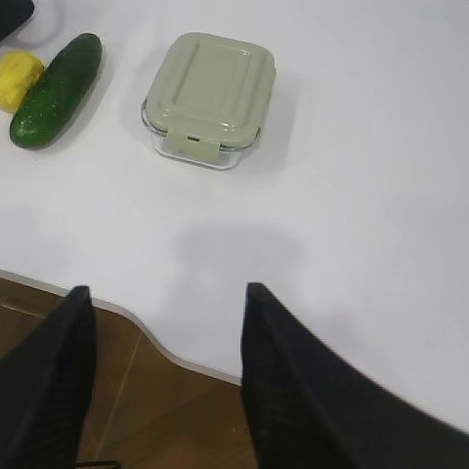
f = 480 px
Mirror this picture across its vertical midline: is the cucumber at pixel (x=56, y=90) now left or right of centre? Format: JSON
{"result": "right"}
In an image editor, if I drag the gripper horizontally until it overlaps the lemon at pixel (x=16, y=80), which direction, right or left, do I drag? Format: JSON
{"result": "left"}
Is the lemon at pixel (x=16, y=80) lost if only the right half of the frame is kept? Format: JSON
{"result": "yes"}
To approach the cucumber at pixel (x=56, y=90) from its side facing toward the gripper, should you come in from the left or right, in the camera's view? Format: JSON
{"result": "right"}
